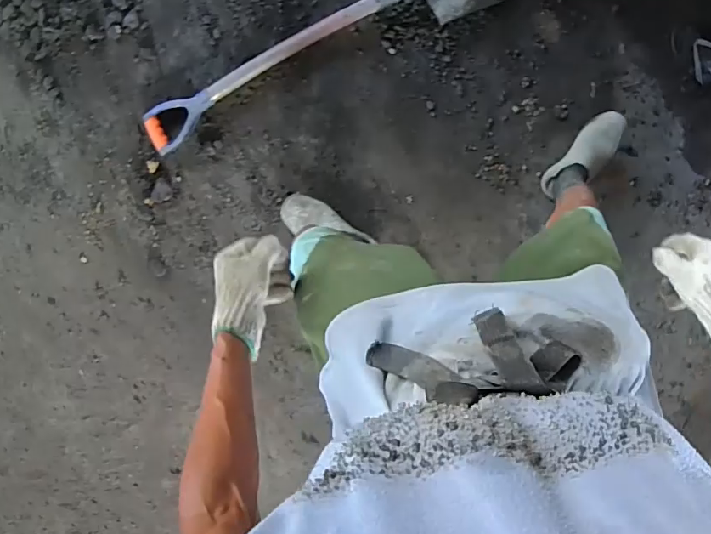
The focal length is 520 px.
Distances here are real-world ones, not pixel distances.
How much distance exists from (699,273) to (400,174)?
0.791 meters

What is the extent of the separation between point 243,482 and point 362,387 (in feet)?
0.451

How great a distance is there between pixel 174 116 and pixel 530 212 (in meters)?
0.885

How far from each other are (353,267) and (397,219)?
23.38 inches

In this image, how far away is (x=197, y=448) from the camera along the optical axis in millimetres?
425

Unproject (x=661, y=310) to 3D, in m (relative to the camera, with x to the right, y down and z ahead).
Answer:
(0.840, 0.119, 1.264)

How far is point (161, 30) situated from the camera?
1083 mm

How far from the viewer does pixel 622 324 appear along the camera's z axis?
39.0 centimetres

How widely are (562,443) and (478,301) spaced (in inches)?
7.78

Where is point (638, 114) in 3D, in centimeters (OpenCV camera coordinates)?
(70.1, -39.8, 114.3)

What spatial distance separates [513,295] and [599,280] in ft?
0.305

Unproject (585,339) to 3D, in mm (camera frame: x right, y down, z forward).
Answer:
(173, 55, 366)

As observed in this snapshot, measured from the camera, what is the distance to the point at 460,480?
24.7 cm

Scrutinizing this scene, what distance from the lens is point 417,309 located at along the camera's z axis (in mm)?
492

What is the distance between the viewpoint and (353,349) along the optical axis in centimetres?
48.5

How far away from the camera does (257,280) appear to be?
1.854 ft

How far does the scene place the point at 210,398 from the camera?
471mm

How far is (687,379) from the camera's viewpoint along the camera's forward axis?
124.6cm
